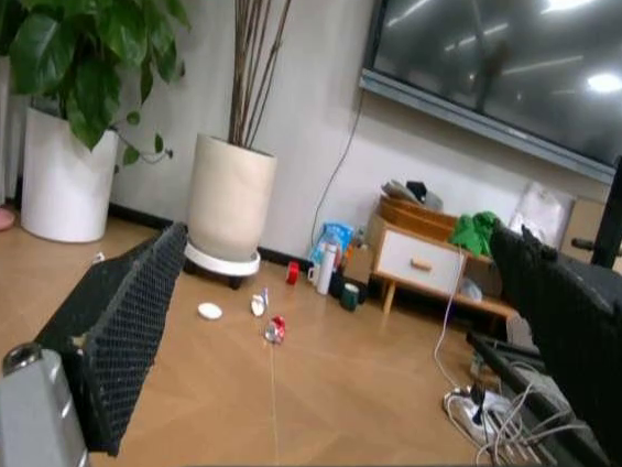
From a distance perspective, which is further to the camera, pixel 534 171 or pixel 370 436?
pixel 534 171

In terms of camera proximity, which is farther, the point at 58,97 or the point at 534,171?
the point at 534,171

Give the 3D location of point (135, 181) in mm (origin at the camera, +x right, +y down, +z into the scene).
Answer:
(-994, -223, 1986)

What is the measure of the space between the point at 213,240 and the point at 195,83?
772mm

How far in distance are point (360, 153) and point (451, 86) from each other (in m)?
0.581

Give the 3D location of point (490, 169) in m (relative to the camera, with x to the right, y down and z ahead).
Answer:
(1.110, -0.299, 2.220)

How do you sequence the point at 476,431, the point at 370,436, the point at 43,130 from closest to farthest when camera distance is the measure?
1. the point at 370,436
2. the point at 476,431
3. the point at 43,130

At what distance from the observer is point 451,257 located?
6.309 ft

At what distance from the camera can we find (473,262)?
6.906ft

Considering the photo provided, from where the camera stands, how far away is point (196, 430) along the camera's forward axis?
34.23 inches

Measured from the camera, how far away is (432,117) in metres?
2.129

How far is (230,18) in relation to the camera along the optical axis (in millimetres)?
1914

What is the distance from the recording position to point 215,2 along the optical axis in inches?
74.20

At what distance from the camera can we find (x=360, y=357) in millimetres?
1457

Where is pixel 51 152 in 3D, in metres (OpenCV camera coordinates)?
(-1.080, -0.252, 1.431)

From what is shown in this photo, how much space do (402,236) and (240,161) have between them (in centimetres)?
89.9

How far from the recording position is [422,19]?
6.396ft

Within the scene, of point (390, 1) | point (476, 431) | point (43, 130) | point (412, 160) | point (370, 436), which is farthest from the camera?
point (412, 160)

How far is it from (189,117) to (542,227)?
7.263 feet

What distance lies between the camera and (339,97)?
2.048 metres

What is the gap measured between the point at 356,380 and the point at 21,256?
131.4 centimetres

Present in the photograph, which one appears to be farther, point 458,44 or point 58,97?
point 458,44

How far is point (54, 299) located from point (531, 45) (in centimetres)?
249.2
